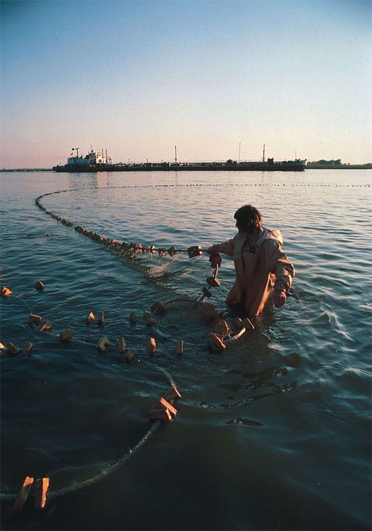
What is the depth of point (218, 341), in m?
5.117
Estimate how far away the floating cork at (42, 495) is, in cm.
275.8
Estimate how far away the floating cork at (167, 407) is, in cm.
368.6
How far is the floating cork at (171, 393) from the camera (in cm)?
394.3
